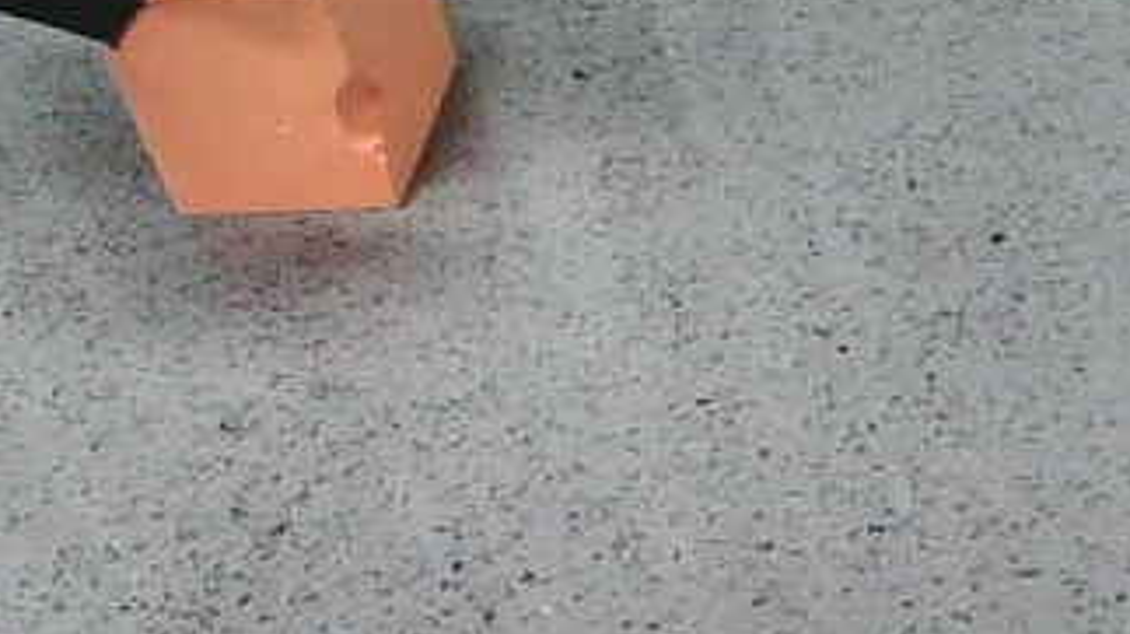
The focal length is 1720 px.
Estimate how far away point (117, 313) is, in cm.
41.1
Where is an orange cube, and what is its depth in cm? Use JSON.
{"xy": [285, 61], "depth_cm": 39.0}
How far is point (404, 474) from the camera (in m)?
0.353
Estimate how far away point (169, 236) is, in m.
0.428
